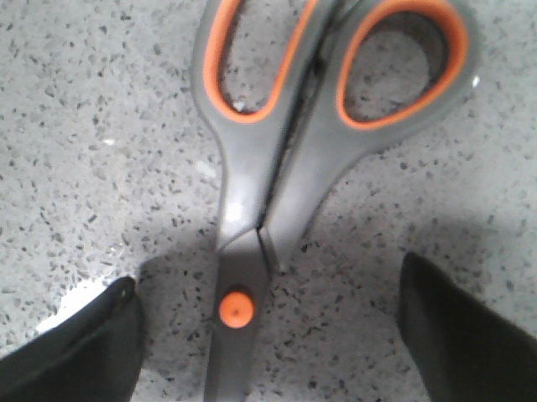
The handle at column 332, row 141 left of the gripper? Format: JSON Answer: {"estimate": false}
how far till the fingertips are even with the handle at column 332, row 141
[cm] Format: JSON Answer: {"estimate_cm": 2.0}
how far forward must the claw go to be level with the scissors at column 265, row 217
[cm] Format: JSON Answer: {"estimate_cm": 1.5}
